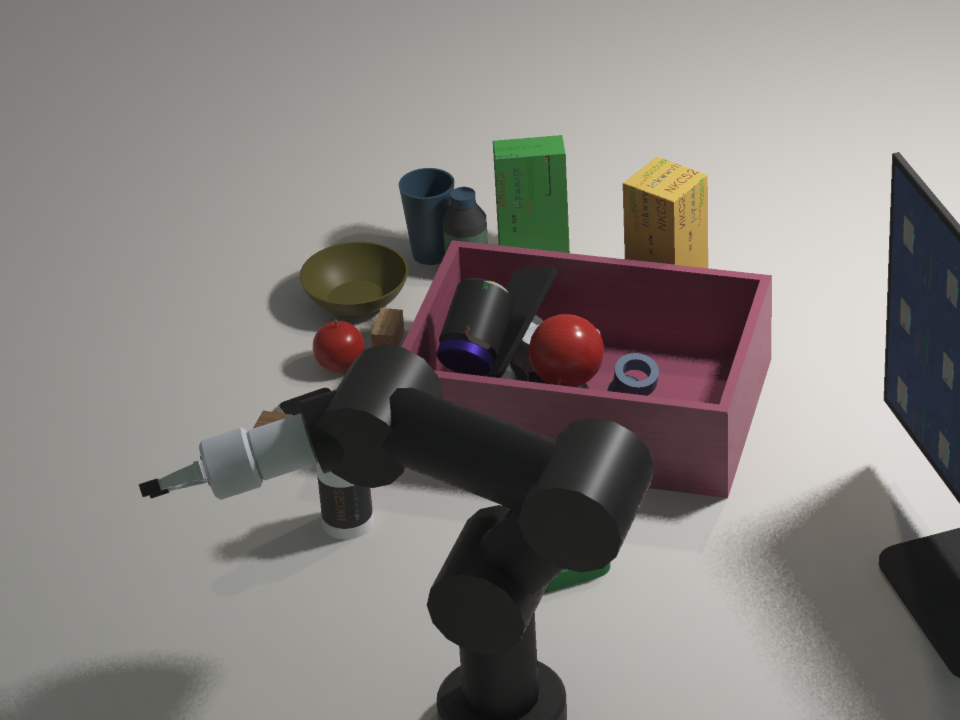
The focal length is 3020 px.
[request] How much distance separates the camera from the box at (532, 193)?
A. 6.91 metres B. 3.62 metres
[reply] B
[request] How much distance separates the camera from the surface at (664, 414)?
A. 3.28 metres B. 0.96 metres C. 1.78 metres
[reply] A
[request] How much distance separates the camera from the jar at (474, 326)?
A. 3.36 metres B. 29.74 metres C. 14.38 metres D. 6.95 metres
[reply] A
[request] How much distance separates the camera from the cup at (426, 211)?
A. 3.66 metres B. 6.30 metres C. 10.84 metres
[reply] A
